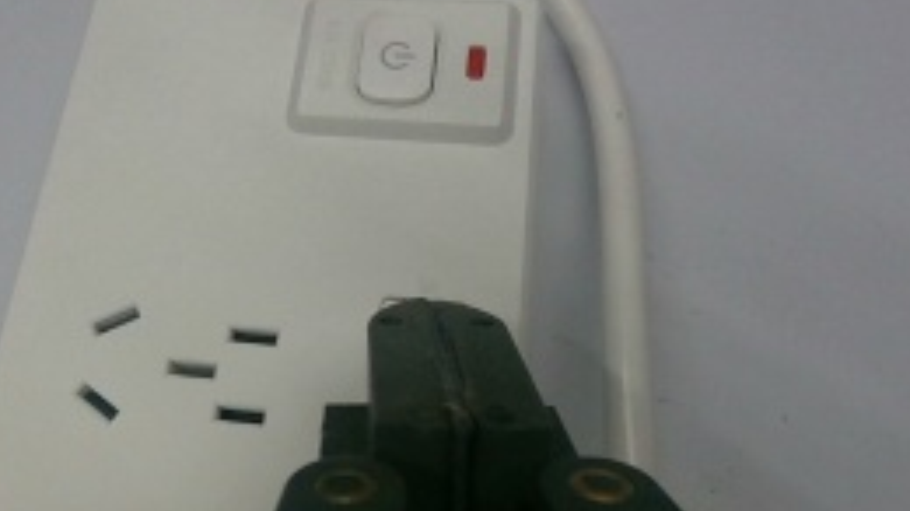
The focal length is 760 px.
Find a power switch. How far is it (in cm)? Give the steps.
Pixel: (397, 50)
Edge pixels: (362, 59), (435, 59)
Size in pixels = 435 - 362 = 73 px
Actual size ≈ 1.3 cm
Distance = focal length * actual size / size in pixels = 760 * 1.3 / 73 = 13.5 cm
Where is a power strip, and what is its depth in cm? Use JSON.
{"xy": [288, 176], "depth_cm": 13.0}
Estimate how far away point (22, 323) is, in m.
0.128
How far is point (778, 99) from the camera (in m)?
0.151
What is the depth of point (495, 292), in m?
0.119
